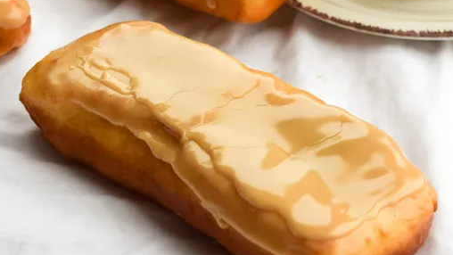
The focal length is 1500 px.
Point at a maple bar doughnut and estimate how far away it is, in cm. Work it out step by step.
Position in the image: (238, 160)
Edges: (45, 58), (413, 250)
Size in pixels = √((413 - 45)² + (250 - 58)²) = 415 px
Real size ≈ 12.8 cm
Distance = focal length · real size / size in pixels = 1500 · 12.8 / 415 = 46.3 cm
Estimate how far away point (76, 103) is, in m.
0.487
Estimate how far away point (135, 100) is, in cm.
47.9
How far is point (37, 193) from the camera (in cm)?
48.9
